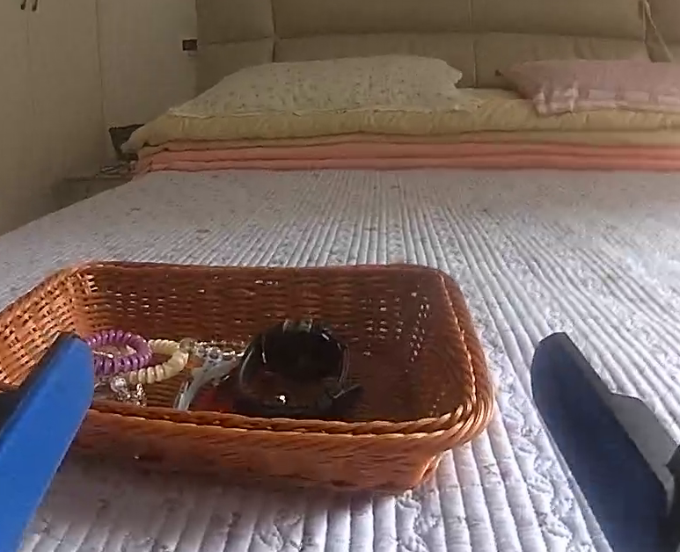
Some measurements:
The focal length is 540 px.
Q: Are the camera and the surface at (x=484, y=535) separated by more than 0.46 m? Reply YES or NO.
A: NO
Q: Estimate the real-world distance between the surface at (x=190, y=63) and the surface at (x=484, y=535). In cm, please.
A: About 200.9 cm, straight-line.
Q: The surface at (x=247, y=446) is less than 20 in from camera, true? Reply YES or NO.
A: YES
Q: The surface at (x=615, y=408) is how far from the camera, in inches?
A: It's roughly 3.3 in from the lens.
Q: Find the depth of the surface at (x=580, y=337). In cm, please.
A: The depth is 39.6 cm.
